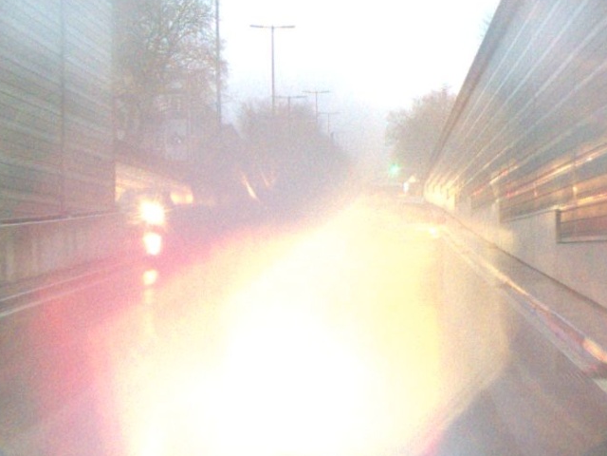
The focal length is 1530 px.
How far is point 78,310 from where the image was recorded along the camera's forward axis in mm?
27165

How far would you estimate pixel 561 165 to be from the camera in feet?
78.4

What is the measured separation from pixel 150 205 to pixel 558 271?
28554 mm

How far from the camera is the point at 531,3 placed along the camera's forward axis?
2845 cm

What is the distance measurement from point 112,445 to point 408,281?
1540cm

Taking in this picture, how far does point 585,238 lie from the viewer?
69.7ft

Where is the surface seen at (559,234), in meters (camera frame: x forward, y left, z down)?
(24.10, -4.05, 0.10)

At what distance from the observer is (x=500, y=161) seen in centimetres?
3671

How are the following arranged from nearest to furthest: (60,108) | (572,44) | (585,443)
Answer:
1. (585,443)
2. (572,44)
3. (60,108)

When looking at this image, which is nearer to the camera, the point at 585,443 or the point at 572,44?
the point at 585,443

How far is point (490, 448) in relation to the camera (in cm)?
940

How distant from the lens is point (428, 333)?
80.8 feet

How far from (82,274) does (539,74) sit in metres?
8.67

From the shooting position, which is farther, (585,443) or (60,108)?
(60,108)

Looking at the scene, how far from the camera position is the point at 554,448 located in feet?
31.3

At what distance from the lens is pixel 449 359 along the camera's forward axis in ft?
80.5

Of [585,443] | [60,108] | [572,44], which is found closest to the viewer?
[585,443]

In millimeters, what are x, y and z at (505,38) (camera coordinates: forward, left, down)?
(35007, -4647, -4148)

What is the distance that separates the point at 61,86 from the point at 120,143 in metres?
5.70

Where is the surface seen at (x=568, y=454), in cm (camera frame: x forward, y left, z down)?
(934, -162, 132)

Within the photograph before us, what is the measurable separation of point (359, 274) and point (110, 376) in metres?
11.8

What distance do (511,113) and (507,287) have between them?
30.4 ft
